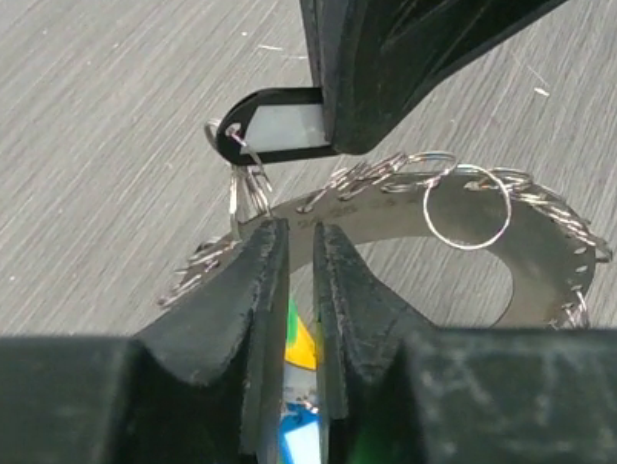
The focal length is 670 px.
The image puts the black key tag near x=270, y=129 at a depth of 15 centimetres.
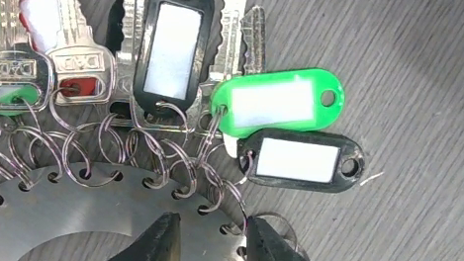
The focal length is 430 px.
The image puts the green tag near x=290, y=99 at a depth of 15 centimetres.
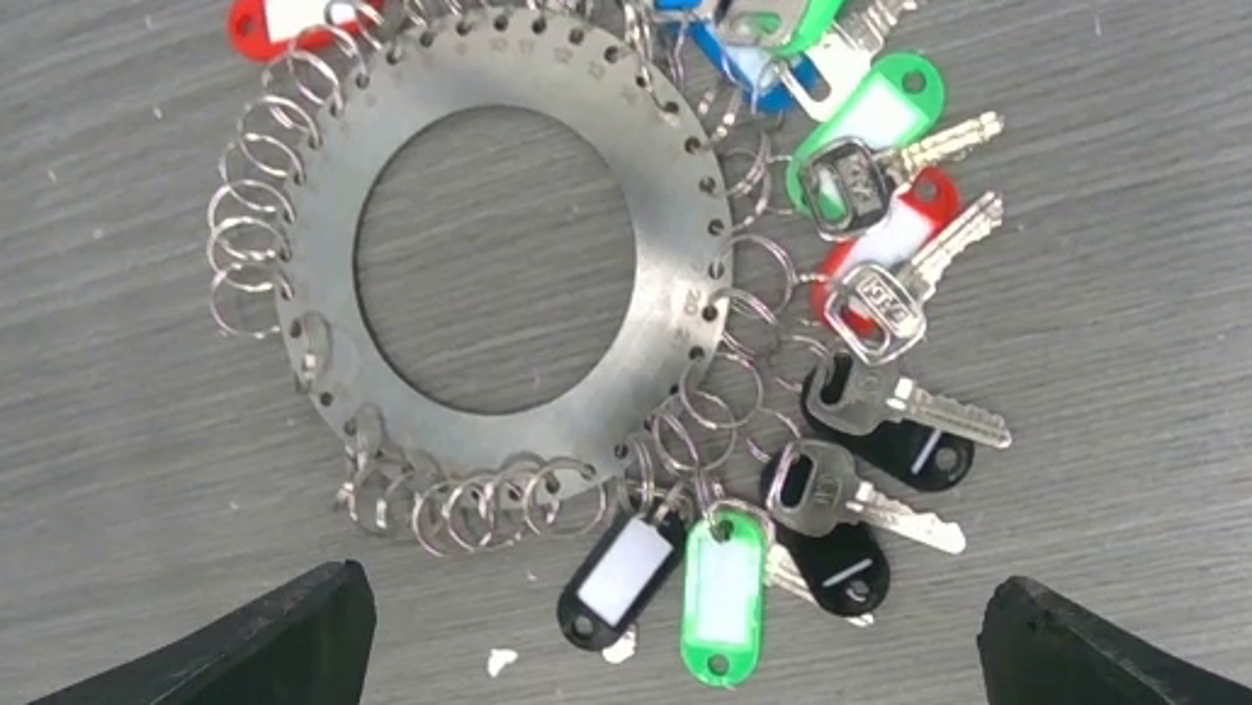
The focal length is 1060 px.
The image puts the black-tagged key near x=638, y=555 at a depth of 29 centimetres.
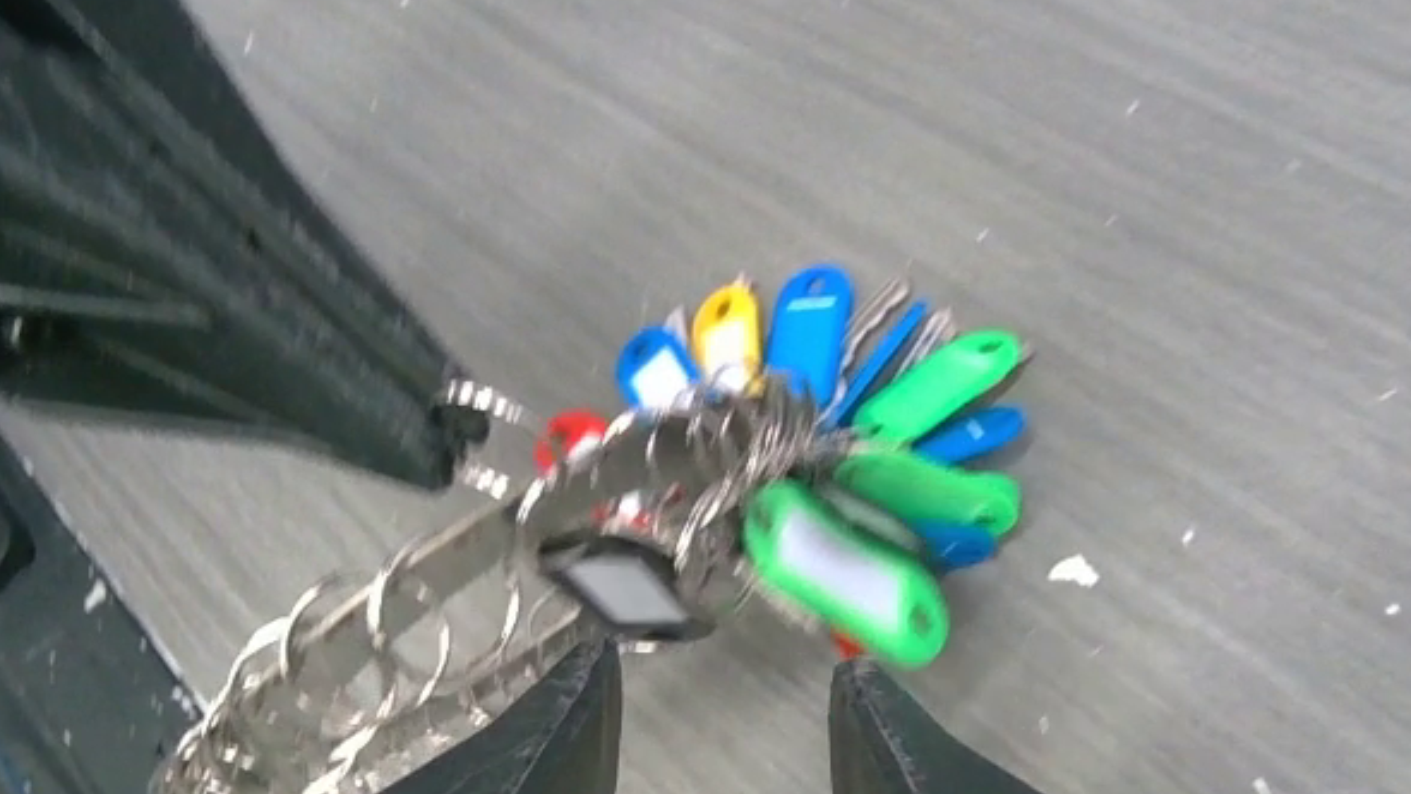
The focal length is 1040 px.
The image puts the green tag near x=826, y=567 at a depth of 17 centimetres.
